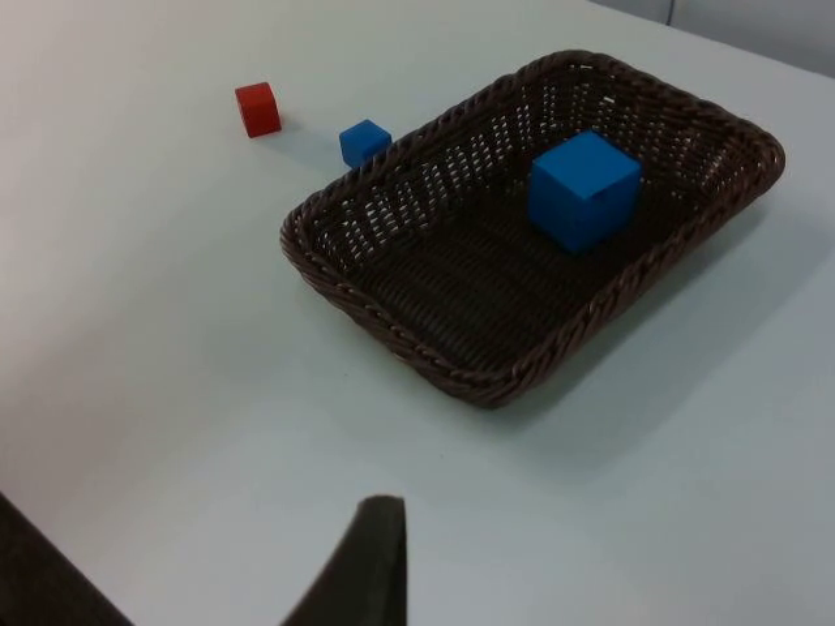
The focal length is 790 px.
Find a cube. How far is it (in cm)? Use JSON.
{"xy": [256, 101], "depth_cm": 64.6}
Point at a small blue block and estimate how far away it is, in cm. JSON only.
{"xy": [583, 181], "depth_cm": 50.0}
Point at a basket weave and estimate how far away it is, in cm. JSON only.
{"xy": [422, 244], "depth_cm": 54.9}
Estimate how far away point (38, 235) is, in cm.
59.3
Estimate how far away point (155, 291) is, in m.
0.549
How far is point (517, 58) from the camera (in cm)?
72.5
